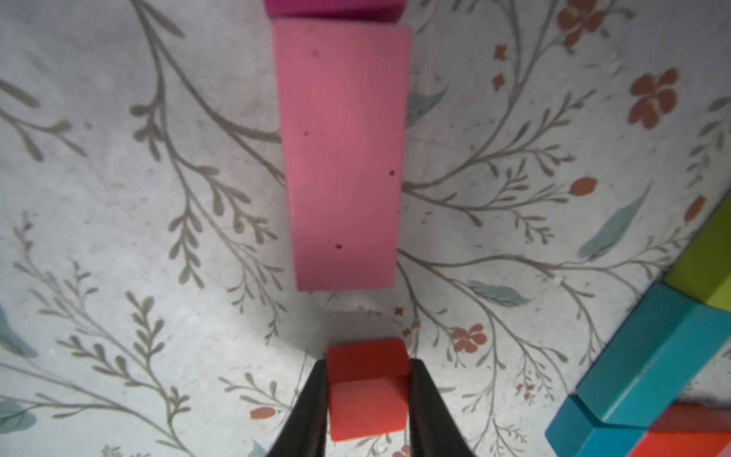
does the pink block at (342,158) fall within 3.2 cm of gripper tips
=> No
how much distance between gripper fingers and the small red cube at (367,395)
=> 0.8 cm
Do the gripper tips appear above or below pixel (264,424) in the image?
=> Above
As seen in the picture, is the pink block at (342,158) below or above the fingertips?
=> Above
